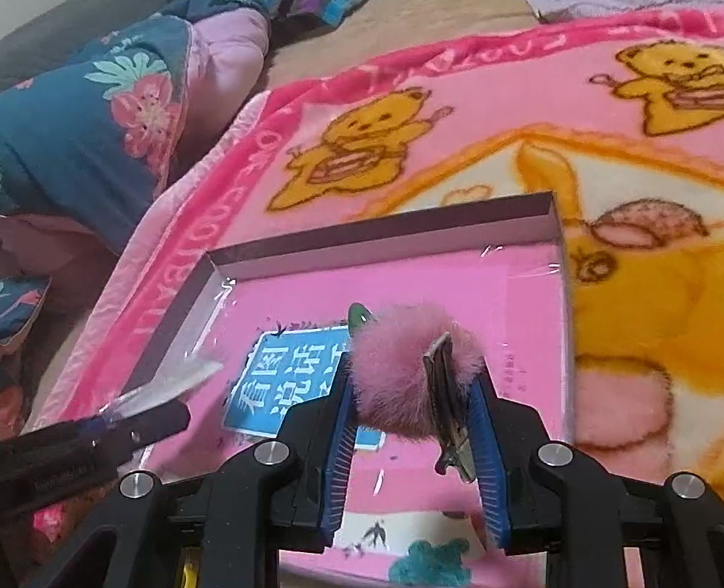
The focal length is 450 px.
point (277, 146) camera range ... 0.584 m
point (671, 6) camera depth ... 0.421 m
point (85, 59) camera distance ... 0.654 m
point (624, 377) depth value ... 0.198 m
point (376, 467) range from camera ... 0.225 m
